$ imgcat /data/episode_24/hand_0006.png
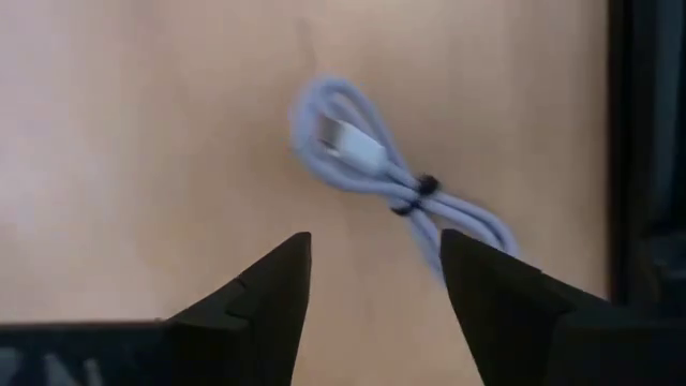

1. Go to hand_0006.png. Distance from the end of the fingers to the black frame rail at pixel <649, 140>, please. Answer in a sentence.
It's 119 millimetres.
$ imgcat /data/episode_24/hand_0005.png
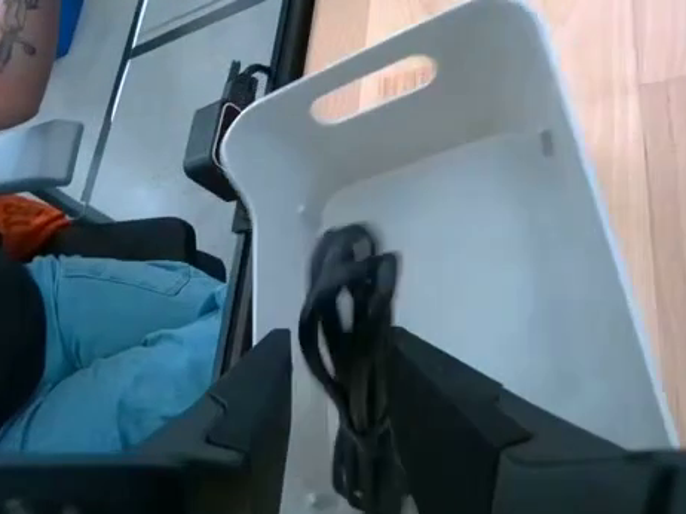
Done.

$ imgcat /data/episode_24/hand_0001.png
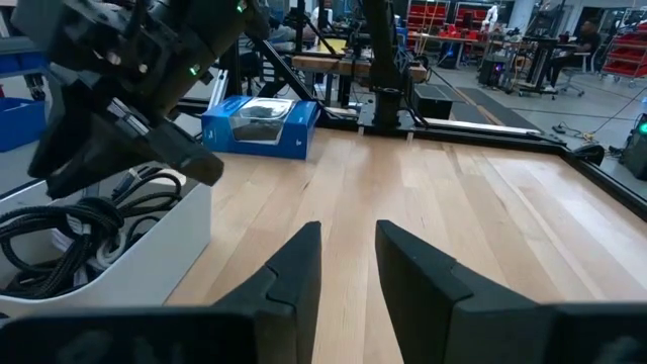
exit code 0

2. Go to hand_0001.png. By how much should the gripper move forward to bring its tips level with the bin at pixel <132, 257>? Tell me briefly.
About 91 millimetres.
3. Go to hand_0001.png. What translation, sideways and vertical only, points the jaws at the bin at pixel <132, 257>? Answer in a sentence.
Adjust 138 millimetres left and 69 millimetres down.
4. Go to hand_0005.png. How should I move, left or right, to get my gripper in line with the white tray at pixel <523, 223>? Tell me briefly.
Right, I think.
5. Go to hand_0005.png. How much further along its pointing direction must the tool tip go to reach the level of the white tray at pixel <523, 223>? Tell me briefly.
Approx. 113 millimetres.
